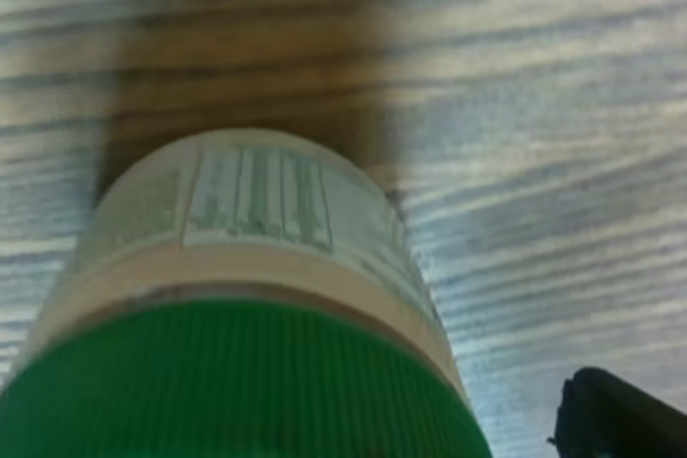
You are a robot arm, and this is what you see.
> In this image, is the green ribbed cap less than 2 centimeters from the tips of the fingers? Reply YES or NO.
NO
